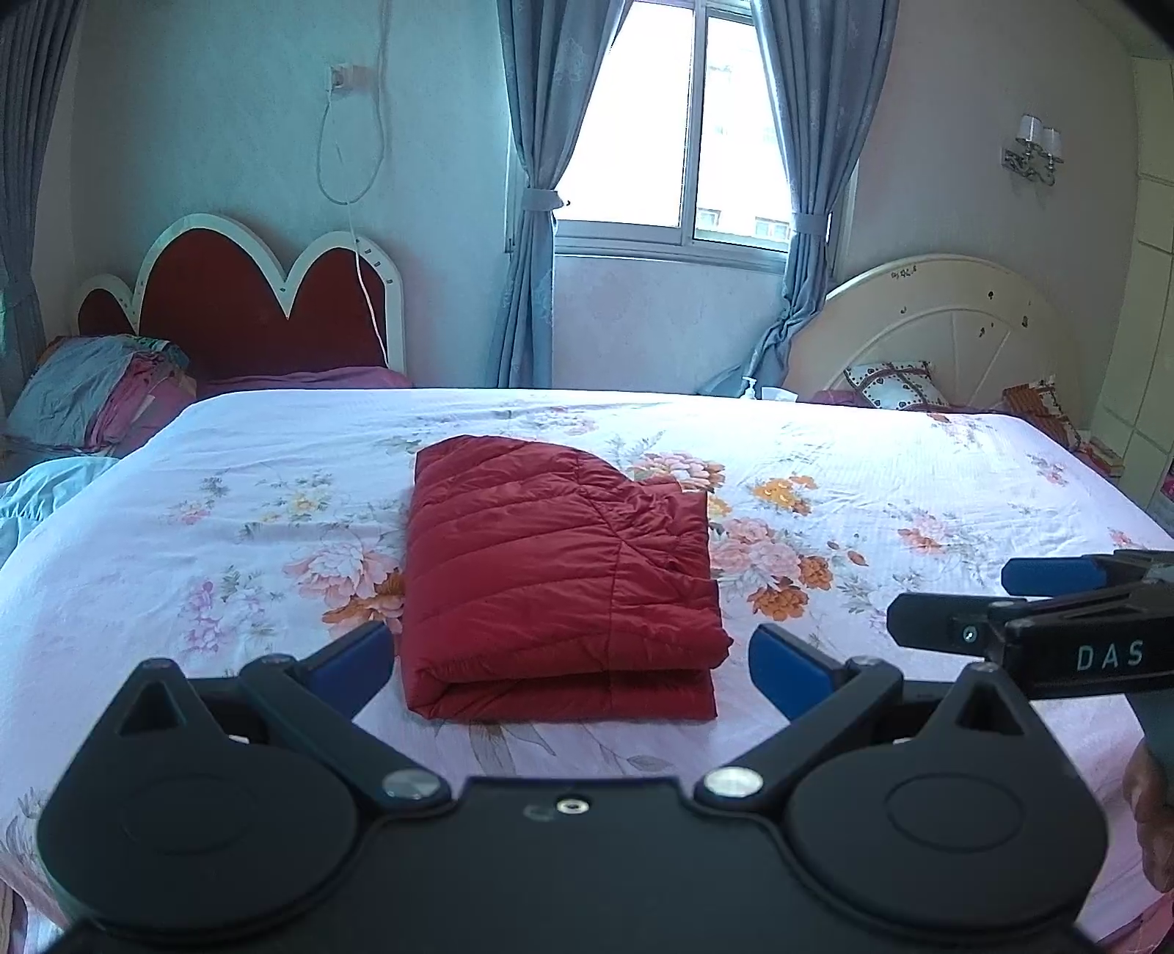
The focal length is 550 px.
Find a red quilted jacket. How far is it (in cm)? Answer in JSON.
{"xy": [560, 588], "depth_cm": 36.8}
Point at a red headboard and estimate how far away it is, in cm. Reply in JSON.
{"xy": [213, 293], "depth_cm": 131.5}
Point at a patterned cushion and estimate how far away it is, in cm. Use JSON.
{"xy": [890, 385], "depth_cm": 158.1}
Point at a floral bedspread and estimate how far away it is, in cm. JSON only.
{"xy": [250, 534], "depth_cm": 46.7}
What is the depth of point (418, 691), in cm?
30.9
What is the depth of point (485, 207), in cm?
138.4
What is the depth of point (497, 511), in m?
0.46
